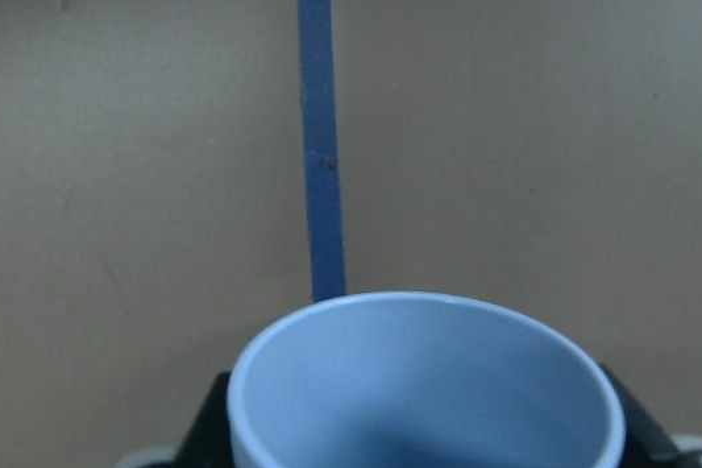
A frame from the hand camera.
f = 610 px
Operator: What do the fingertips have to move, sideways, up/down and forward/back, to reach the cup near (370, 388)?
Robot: It needs 10 mm to the left, 4 mm up and 8 mm back.
